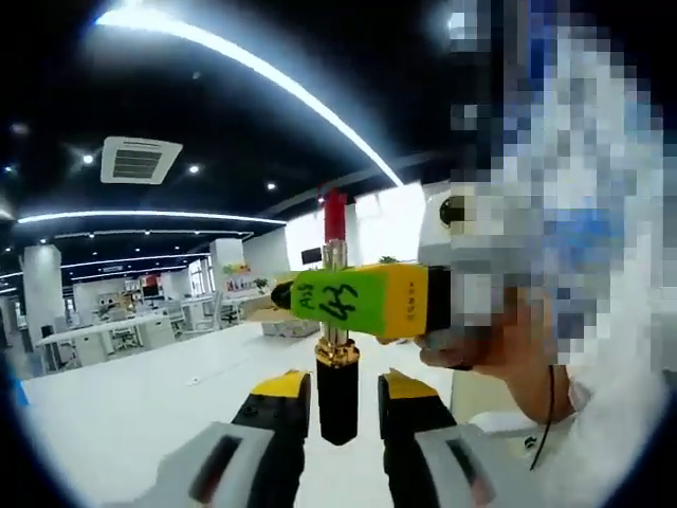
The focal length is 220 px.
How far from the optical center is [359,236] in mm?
5147

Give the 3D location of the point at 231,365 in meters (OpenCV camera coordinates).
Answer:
(-0.351, 0.306, 0.584)

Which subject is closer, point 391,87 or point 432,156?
point 391,87

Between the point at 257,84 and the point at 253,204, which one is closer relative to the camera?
the point at 257,84

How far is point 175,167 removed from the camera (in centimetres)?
237.4

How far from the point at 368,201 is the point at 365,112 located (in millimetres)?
2661

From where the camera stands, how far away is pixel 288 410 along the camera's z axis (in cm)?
6.6

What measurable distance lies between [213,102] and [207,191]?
2237mm

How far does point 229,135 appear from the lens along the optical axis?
2280mm

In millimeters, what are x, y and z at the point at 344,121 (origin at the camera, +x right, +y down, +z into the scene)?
(8, -1701, 2199)

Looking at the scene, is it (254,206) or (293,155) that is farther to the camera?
(254,206)

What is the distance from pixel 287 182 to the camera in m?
4.213

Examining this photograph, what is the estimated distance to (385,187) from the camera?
4912mm

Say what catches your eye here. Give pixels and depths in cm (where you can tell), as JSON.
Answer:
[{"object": "white worktop", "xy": [138, 402]}, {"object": "lipstick", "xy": [339, 397], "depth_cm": 8.5}]

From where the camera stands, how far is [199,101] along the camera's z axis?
147.1cm

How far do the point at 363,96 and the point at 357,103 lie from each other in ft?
0.446

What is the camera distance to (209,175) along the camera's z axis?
3.001 meters

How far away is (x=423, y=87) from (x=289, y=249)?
5.236 meters
